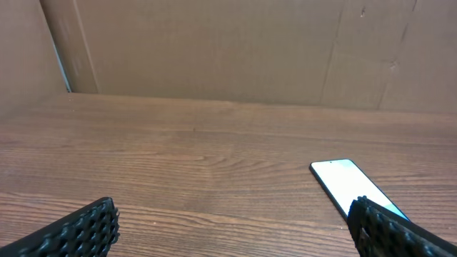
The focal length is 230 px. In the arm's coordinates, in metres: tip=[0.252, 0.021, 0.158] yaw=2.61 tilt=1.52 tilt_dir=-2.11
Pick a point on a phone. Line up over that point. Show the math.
Phone: at (346, 184)
Where the gripper would land: below the image
Offset right in the image ≈ 0.177 m
Offset up in the image ≈ 0.188 m
Image right, in the arm's axes = (cos(yaw), sin(yaw)) = (cos(2.61), sin(2.61)) = (-0.862, 0.507)
Image up, in the arm's axes = (-sin(yaw), cos(yaw)) = (-0.507, -0.862)
Move = offset right × image right + offset up × image up = 0.177 × (-0.862, 0.507) + 0.188 × (-0.507, -0.862) = (-0.248, -0.072) m
New position = tip + move = (0.252, 0.021) + (-0.248, -0.072) = (0.004, -0.051) m
Distance to move = √((-0.248)² + (-0.072)²) = 0.258 m
Lined up already (within 0.02 m)? 0.258 ≥ 0.02, so no
